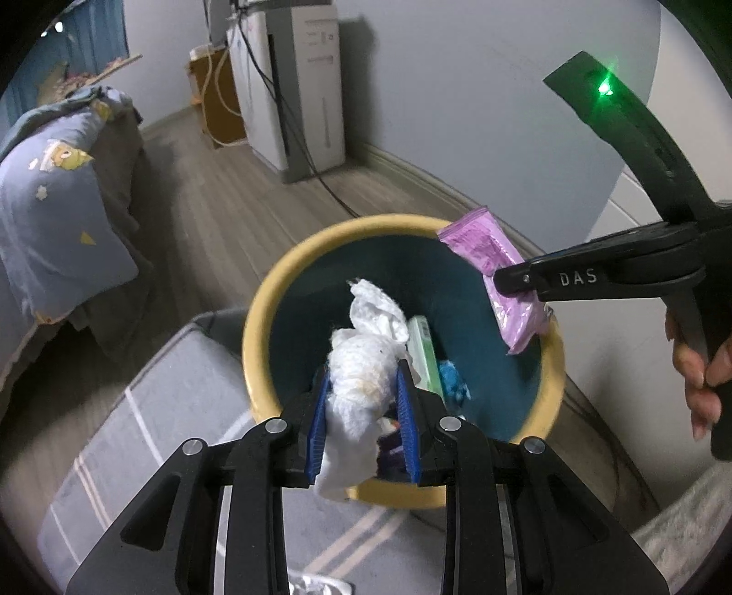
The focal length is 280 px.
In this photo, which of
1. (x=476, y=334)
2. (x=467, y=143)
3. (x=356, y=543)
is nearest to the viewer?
(x=356, y=543)

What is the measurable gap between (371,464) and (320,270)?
203mm

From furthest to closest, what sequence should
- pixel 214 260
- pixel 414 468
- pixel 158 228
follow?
pixel 158 228
pixel 214 260
pixel 414 468

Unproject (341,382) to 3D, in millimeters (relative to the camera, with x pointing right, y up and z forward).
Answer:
(-9, -30, 103)

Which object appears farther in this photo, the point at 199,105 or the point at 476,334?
the point at 199,105

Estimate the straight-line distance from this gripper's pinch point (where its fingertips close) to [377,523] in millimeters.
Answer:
117

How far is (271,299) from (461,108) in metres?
0.581

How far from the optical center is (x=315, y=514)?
0.153m

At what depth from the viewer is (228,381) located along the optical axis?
0.210 meters

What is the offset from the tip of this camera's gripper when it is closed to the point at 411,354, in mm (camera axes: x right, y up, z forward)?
(59, -34, 228)

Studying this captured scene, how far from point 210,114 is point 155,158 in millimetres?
602

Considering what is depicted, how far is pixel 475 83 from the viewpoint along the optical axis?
421 millimetres

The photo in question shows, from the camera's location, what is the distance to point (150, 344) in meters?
0.485

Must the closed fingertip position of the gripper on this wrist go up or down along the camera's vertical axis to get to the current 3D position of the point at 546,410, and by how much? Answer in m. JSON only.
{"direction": "down", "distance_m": 0.043}

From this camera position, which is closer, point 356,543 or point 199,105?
point 356,543

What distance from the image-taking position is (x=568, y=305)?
38.0cm

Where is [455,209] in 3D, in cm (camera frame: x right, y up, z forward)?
(23.1, 23.9, 67.4)

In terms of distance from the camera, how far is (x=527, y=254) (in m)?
0.557

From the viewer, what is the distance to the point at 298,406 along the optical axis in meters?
0.088

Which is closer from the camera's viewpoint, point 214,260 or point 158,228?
point 214,260

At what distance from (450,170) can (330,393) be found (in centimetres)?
68.0

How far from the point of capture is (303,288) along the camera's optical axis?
10.22 inches

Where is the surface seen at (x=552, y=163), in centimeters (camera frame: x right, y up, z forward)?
(35.5, 26.3, 40.1)

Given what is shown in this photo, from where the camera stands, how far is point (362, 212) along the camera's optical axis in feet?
2.351

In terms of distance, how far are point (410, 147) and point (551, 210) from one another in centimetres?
42.1

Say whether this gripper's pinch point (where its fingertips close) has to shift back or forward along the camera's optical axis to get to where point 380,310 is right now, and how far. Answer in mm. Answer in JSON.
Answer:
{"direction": "forward", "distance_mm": 20}

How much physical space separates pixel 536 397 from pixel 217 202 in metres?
0.945
